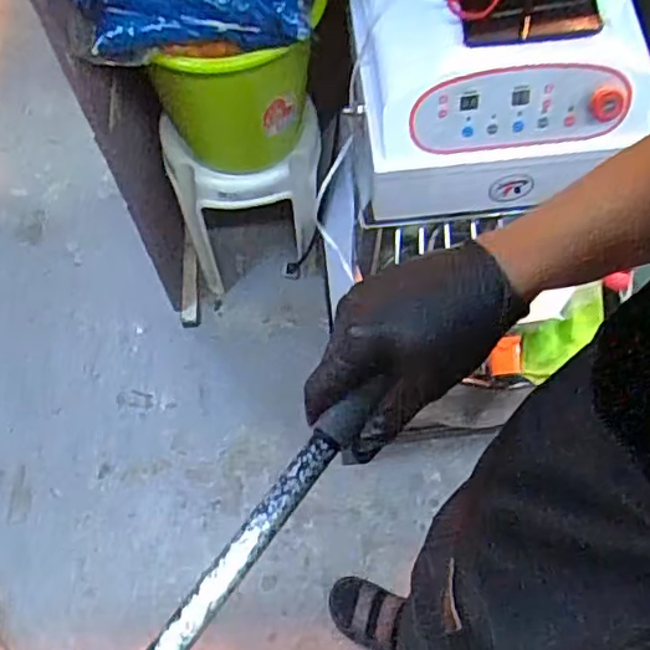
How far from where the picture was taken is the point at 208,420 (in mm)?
1639

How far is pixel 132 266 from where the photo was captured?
5.760 feet

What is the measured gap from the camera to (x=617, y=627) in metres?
0.31

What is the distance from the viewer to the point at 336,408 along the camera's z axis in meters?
0.41

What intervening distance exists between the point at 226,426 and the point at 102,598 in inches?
18.13

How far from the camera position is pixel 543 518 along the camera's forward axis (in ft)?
1.28

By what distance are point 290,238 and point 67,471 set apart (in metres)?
0.76

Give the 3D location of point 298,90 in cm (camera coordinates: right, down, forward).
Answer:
(-4.4, -39.6, 121.9)

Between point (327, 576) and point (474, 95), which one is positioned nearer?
point (474, 95)

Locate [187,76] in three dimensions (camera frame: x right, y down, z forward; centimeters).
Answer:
(-21.4, -38.3, 111.7)

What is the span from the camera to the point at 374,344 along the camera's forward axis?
40.0 centimetres

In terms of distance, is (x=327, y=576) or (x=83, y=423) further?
(x=83, y=423)

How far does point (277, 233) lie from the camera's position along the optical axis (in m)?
1.72

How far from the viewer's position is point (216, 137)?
1.32 metres

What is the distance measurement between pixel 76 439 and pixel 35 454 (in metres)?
0.11

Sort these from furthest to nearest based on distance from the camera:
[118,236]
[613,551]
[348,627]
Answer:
[118,236] → [348,627] → [613,551]

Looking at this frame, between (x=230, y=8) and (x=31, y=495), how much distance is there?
3.794ft

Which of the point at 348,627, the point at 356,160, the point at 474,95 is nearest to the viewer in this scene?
the point at 474,95

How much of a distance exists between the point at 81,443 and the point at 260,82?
3.049 ft

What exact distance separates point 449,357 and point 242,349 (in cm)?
134.5

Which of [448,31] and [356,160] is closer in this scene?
[448,31]

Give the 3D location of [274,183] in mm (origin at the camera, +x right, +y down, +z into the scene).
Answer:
(-102, -280, 1422)

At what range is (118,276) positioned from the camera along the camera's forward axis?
1751 mm
